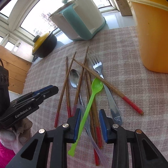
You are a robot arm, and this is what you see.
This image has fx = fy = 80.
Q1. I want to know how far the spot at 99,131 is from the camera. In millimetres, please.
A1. 130 mm.

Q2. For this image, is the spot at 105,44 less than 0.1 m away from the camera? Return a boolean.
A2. False

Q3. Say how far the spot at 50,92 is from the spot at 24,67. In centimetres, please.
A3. 54.1 cm.

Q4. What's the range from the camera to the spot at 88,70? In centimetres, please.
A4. 18.3 cm.

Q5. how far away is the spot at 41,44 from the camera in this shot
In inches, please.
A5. 12.3 in.

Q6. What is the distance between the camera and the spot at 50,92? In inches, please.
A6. 6.5 in.

